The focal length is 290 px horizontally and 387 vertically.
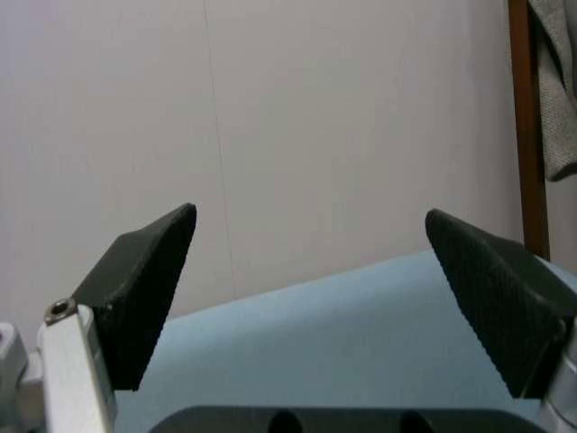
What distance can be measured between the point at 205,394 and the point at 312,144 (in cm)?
44.7

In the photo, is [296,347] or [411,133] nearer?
[296,347]

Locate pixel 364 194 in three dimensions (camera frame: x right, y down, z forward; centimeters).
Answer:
(19.3, -4.8, 71.8)

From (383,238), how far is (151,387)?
1.834 ft

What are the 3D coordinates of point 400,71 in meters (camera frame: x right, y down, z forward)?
(0.285, -0.278, 0.723)

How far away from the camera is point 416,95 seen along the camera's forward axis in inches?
29.00

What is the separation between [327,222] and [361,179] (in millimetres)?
115

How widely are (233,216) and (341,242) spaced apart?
26.1cm

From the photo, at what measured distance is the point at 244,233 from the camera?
655 mm

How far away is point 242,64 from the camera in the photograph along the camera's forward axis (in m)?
0.646

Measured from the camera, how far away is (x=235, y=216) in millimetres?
648

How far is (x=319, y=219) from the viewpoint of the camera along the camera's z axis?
2.280ft

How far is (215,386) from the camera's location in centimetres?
49.4

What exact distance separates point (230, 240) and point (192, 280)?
0.102 meters

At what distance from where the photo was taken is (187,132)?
2.047 ft

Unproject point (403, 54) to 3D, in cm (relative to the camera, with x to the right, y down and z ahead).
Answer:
(29.2, -31.0, 72.2)

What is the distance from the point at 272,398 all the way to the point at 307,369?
0.072 meters

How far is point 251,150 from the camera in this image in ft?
2.147

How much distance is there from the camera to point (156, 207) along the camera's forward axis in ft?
2.054
